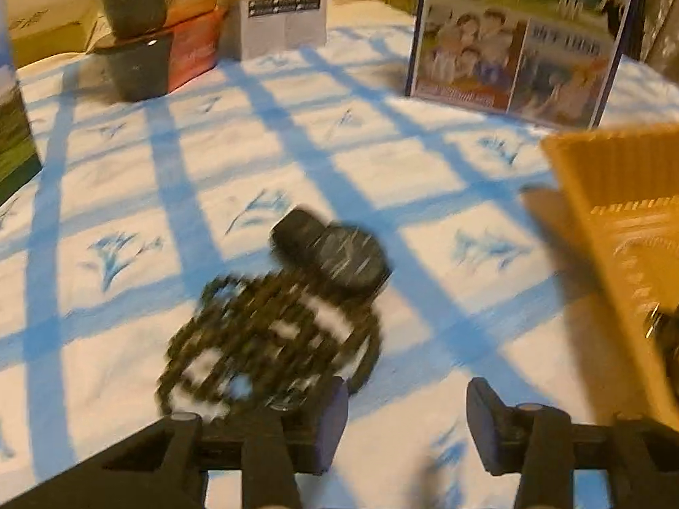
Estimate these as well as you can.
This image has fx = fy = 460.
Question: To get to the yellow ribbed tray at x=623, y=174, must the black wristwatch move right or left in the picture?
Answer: right

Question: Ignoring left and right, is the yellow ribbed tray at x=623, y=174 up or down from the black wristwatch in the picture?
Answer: up

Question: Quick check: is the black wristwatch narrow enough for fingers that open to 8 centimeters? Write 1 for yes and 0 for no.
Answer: 1

